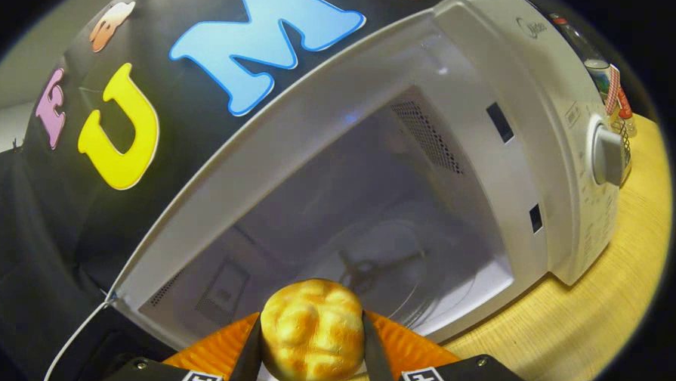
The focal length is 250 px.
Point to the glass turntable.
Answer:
(404,268)

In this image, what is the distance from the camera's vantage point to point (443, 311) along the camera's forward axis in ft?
0.540

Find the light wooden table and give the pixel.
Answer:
[585,329]

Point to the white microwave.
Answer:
[525,72]

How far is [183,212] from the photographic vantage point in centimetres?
10.7

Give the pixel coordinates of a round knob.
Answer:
(608, 155)

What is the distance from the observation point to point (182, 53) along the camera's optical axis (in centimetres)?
37.0

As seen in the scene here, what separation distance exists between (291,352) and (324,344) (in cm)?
1.7

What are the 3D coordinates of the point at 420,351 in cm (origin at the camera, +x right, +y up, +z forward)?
(3.8, -7.6, 8.0)

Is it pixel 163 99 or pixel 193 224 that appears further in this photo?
pixel 163 99

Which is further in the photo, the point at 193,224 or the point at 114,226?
the point at 114,226

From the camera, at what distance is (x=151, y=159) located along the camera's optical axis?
0.427 m

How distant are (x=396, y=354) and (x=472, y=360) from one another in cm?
3.4

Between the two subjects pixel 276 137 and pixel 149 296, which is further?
pixel 149 296

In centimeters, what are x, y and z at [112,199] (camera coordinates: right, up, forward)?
(-56.2, -0.3, 42.9)

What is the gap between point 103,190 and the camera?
0.420m

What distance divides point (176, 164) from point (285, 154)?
46.4cm

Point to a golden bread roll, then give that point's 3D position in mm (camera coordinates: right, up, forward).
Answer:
(312, 331), at (-11, -75, 98)

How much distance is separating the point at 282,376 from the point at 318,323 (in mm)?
39

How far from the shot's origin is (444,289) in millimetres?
185

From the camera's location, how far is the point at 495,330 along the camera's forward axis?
142 mm

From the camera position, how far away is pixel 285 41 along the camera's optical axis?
387 millimetres
